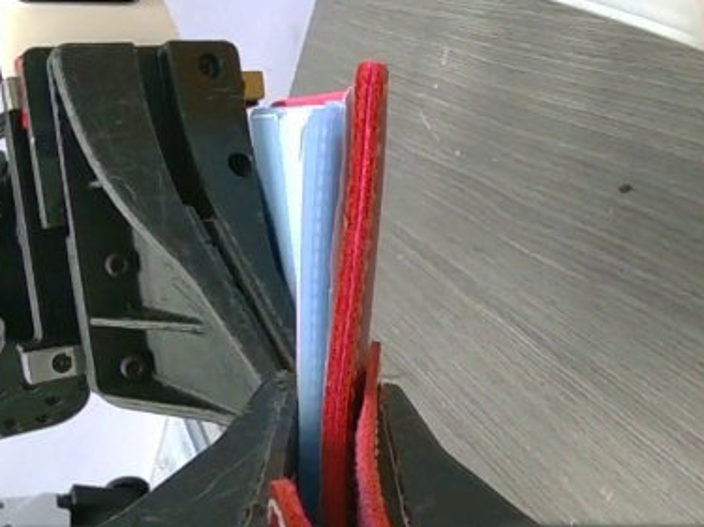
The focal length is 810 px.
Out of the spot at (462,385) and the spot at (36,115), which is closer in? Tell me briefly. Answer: the spot at (36,115)
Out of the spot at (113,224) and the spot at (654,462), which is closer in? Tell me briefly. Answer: the spot at (113,224)
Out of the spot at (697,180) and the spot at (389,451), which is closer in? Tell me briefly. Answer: the spot at (389,451)
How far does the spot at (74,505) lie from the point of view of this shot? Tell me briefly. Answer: Approximately 529 millimeters.
